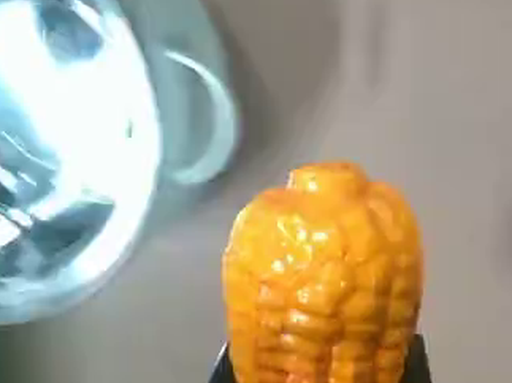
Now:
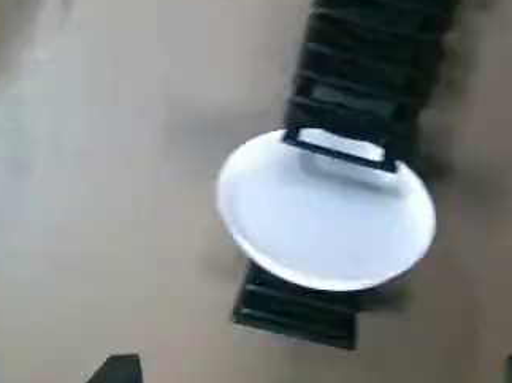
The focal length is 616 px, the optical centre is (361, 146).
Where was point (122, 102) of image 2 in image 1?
[449, 199]
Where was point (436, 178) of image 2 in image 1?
out of view
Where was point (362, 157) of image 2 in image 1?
out of view
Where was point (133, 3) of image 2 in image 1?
[468, 70]
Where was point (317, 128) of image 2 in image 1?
out of view
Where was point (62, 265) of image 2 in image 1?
out of view
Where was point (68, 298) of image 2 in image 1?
out of view
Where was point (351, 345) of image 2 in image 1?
out of view
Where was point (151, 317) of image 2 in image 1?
out of view
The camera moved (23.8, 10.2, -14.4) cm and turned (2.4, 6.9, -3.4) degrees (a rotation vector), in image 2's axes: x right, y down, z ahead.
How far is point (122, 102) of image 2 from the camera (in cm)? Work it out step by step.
Same point in image 1: (449, 199)
Lens distortion: small
Without the rotation = (449, 199) rotated by (-2.4, -6.9, 3.4) degrees = (370, 227)
Shift in x = 370 - 122 = 248 px
Pixels from centre = 370 - 361 = 9 px
Depth = (focal length * move right - pixels from centre * move ahead) / shift = (616 * 23.8 - 9 * (-14.4)) / 248 = (14660.8 - (-129.6)) / 248 = 14790.4 / 248 = 59.6 cm
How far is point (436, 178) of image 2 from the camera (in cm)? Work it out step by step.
Same point in image 1: out of view, so can't triangulate
Depth ≈ 61.0 cm
